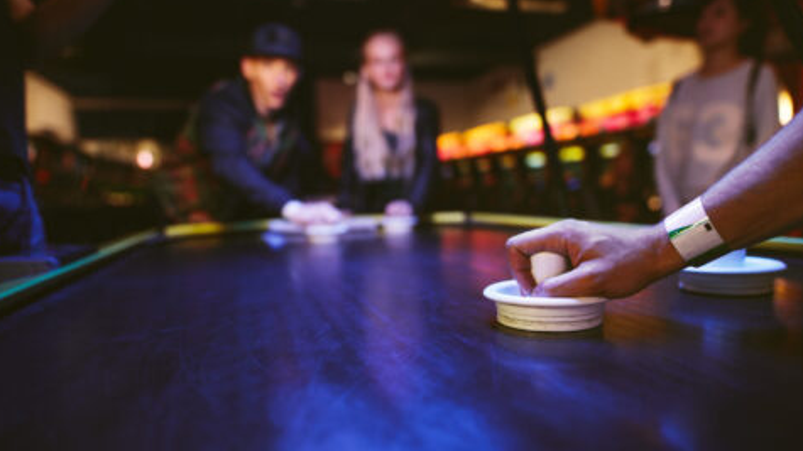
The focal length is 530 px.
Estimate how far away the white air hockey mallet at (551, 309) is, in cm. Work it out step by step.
Endpoints: (482, 294), (602, 320)
True size ≈ 13.6 cm
Apparent size = √((602 - 482)² + (320 - 294)²) = 123 px
Depth = focal length × true size / apparent size = 530 × 13.6 / 123 = 58.6 cm
